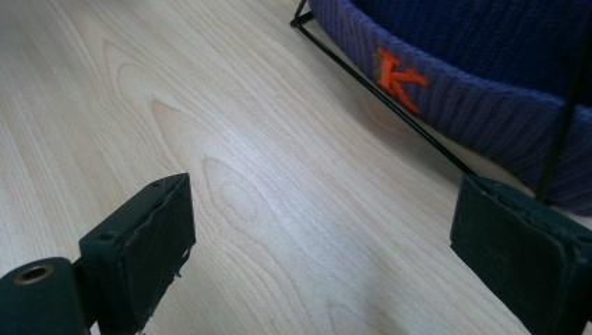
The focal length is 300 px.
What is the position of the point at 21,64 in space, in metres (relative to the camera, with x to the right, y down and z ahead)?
(-0.185, -0.069, 0.204)

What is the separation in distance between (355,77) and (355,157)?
0.058 m

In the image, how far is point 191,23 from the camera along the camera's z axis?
0.732ft

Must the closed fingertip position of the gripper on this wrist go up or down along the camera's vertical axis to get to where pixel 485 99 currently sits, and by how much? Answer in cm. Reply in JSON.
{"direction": "up", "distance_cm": 3.4}

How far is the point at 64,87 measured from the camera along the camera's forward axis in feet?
0.638

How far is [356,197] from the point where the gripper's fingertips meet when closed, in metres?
0.051

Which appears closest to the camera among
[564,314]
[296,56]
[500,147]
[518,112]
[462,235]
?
[564,314]

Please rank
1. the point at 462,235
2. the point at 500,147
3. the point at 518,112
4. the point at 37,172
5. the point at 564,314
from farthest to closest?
1. the point at 37,172
2. the point at 500,147
3. the point at 518,112
4. the point at 462,235
5. the point at 564,314

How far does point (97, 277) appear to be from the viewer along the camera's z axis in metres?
0.060

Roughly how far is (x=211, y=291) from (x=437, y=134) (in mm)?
146

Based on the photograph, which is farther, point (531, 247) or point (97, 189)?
point (97, 189)

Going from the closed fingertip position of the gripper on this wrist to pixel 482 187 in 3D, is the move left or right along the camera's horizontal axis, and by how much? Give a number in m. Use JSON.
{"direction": "right", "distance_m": 0.042}

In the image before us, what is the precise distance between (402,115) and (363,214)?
0.066 metres

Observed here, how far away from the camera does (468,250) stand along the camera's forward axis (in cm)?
8.8

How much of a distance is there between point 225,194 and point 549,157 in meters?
0.144

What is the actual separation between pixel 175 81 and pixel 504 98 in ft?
0.590

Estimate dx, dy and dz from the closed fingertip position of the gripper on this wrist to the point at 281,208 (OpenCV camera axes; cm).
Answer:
(-1.6, 1.5, 4.2)

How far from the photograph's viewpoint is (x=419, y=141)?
0.567 feet

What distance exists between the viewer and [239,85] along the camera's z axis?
0.194m

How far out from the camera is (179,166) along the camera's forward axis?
16.6cm

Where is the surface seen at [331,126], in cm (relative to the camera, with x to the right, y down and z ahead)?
(2.1, -2.4, 17.8)

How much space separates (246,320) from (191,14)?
214 millimetres

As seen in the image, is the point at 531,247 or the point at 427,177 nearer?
the point at 531,247

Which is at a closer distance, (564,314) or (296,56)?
(564,314)

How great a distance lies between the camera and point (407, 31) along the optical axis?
156mm

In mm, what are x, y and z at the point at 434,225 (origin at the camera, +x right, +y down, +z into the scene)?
(69, 29, 150)

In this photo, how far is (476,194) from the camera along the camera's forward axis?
0.084 meters
